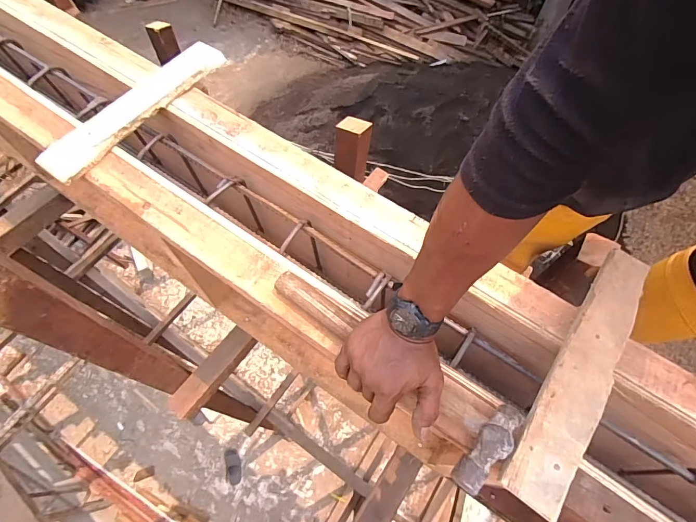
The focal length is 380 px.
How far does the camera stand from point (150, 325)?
6.379 feet

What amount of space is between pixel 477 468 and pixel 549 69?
37.0 cm

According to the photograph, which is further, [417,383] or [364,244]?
[364,244]

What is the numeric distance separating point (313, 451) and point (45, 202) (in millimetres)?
1381

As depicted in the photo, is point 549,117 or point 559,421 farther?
point 559,421

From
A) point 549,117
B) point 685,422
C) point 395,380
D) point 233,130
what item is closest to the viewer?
point 549,117

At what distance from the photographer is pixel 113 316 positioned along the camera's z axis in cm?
158.3

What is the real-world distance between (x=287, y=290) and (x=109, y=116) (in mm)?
425

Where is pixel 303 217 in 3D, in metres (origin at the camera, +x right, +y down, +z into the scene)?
(-0.075, -0.073, 0.638)

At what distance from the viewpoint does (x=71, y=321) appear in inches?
18.16

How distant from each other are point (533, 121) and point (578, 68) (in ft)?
0.11

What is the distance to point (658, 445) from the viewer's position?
513 millimetres

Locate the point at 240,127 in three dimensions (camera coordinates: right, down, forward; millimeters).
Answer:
(-177, -219, 632)

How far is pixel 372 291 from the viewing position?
1.827ft

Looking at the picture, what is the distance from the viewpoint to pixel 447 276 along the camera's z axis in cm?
35.2

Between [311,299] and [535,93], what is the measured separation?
0.33 m

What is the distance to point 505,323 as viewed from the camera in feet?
1.69

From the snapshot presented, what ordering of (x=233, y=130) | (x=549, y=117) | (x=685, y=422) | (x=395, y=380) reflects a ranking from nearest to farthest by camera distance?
(x=549, y=117)
(x=395, y=380)
(x=685, y=422)
(x=233, y=130)

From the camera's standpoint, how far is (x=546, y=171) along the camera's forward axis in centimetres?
24.0

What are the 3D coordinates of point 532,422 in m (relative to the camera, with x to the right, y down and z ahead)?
(0.204, 0.179, 0.425)

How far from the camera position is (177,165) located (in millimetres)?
831

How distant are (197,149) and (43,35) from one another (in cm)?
39.7

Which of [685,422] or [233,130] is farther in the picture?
[233,130]
